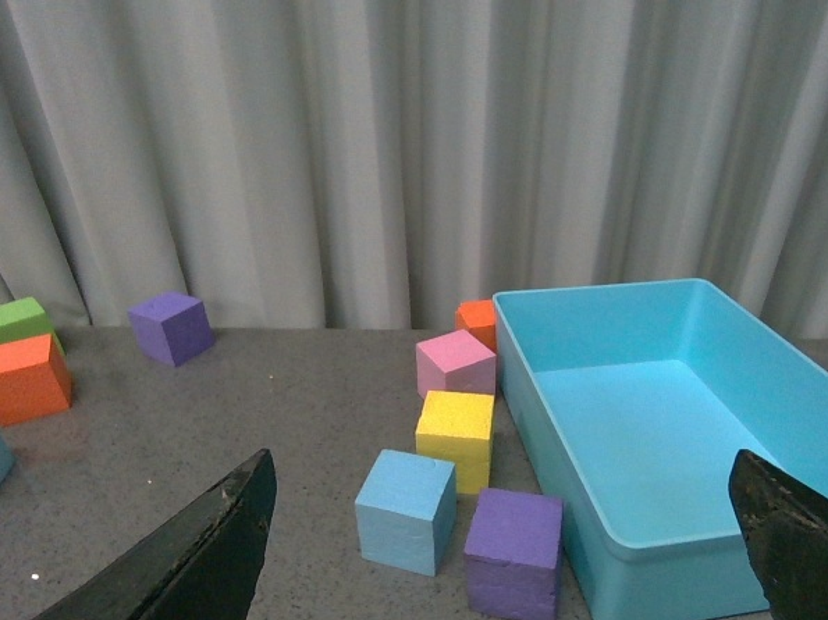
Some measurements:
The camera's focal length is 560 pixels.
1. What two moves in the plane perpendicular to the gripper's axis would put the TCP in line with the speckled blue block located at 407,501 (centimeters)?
left 3.6; down 21.9
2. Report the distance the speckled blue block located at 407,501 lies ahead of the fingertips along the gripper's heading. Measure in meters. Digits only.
0.201
